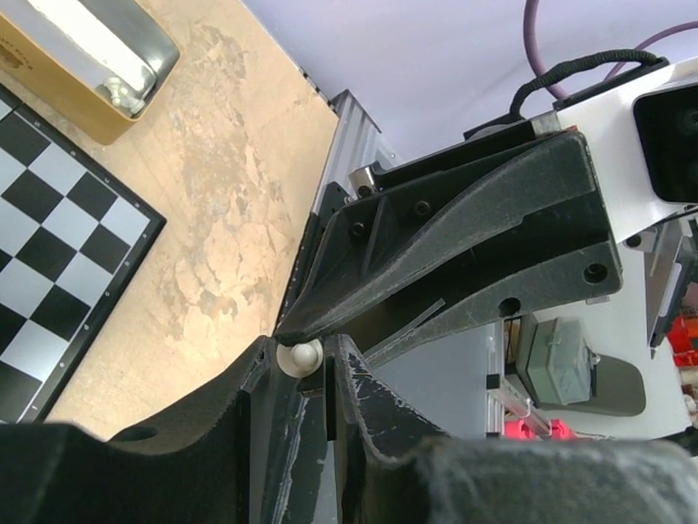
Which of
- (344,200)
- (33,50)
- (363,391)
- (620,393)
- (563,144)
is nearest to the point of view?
(363,391)

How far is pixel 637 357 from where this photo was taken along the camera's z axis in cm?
235.9

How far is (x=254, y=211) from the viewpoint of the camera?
1.774 ft

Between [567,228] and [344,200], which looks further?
[344,200]

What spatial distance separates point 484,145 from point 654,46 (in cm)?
61.9

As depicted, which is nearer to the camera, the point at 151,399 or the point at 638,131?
the point at 638,131

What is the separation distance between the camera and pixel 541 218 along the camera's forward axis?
0.182 m

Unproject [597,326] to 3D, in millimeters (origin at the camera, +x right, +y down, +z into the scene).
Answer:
(1301, 341, 2500)

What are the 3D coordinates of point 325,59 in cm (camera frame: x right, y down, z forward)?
(-3.8, -31.5, 73.0)

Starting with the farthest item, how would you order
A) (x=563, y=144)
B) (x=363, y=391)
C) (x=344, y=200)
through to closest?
1. (x=344, y=200)
2. (x=563, y=144)
3. (x=363, y=391)

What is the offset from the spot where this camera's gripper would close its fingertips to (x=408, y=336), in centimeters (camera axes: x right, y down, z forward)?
(3.4, 0.0, 1.7)

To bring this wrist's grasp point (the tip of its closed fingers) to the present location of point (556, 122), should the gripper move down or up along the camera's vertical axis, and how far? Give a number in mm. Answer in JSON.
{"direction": "up", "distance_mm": 78}

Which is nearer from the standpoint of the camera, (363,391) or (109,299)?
(363,391)

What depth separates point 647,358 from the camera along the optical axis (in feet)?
7.724

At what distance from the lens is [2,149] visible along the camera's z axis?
0.328 meters

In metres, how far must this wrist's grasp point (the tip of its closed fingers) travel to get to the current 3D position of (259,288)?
0.378

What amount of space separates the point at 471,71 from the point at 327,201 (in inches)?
11.59

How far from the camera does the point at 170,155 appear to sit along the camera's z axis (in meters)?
0.466

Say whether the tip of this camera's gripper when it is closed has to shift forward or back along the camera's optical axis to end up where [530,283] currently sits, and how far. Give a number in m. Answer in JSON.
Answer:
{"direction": "forward", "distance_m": 0.027}

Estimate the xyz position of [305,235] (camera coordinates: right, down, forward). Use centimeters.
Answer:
(-5.6, -3.4, 60.2)

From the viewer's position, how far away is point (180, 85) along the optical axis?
1.642 feet

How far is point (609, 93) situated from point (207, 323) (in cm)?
38.1

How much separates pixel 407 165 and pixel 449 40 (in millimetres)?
548

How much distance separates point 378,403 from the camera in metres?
0.090

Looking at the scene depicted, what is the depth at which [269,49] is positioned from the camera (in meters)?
0.647

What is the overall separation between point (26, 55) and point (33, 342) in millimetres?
214

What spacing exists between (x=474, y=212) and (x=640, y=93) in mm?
78
